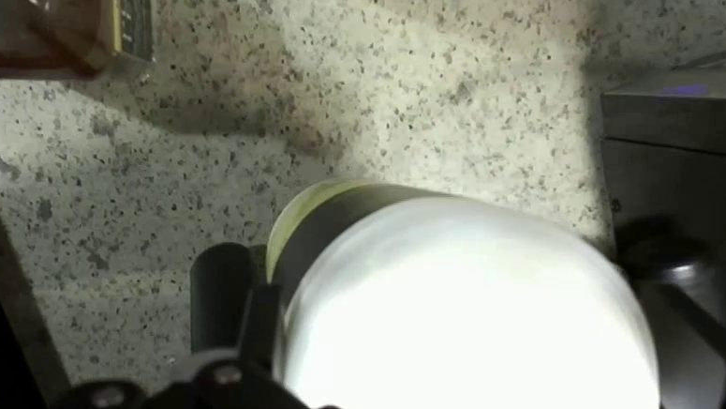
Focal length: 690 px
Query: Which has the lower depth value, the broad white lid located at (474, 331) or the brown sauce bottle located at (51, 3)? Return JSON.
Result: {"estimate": "broad white lid"}
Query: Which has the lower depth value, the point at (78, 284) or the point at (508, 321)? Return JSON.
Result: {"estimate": "point at (508, 321)"}
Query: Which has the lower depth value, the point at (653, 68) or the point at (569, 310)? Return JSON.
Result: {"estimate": "point at (569, 310)"}
